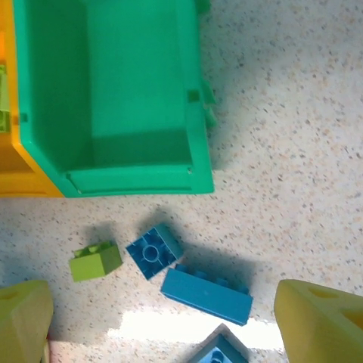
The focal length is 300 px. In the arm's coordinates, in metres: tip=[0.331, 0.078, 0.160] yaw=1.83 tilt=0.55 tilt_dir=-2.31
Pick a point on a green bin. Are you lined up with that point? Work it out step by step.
Green bin: at (135, 182)
Spot straight below the gripper: (222, 226)
Offset right in the image ≈ -0.056 m
Offset up in the image ≈ 0.035 m
Image right, in the arm's axes = (cos(yaw), sin(yaw)) = (cos(1.83), sin(1.83)) = (-0.256, 0.967)
Image up, in the arm's axes = (-sin(yaw), cos(yaw)) = (-0.967, -0.256)
Move = offset right · image right + offset up · image up = -0.056 · (-0.256, 0.967) + 0.035 · (-0.967, -0.256) = (-0.020, -0.063) m
New position = tip + move = (0.331, 0.078) + (-0.020, -0.063) = (0.311, 0.015) m
Length of the move = √((-0.020)² + (-0.063)²) = 0.066 m
Lined up (within 0.02 m)? 0.066 ≥ 0.02, so no
